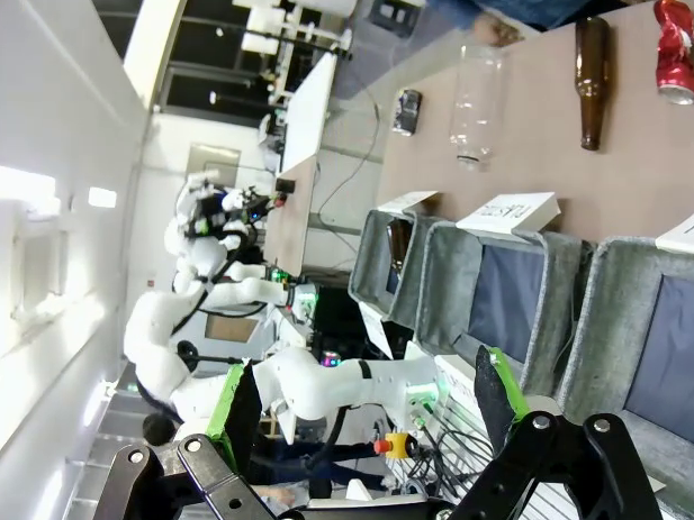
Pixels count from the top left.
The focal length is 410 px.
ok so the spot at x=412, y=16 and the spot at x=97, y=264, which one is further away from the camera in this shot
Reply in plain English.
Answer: The spot at x=97, y=264, by depth.
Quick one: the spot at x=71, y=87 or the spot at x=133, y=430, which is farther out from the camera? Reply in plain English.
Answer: The spot at x=133, y=430 is further.
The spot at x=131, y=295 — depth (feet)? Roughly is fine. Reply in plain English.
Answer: Depth: 17 feet.
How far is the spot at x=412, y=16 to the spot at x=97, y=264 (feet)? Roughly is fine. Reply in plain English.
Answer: Around 13 feet.
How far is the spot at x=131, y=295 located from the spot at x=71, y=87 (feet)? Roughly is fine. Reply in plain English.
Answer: Approximately 12 feet.
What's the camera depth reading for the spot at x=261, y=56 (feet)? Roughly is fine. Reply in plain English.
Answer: It's about 18 feet away.
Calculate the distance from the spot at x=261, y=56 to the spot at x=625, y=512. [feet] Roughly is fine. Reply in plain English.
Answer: Roughly 21 feet in a straight line.
